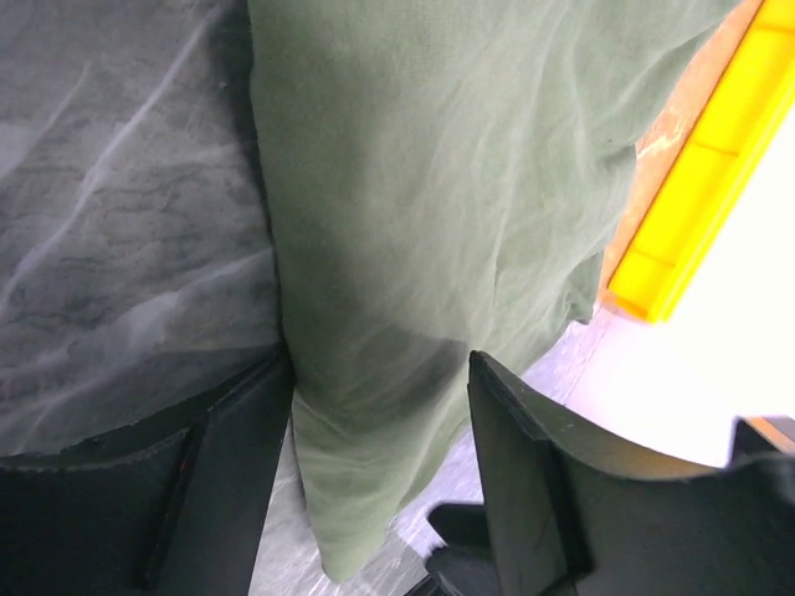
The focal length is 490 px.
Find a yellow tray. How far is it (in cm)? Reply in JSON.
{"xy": [749, 104], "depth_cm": 47.5}
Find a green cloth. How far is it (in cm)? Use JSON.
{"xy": [449, 139], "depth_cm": 12.6}
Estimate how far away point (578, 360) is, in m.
0.631
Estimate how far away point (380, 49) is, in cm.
9.6
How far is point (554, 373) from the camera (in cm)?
53.7
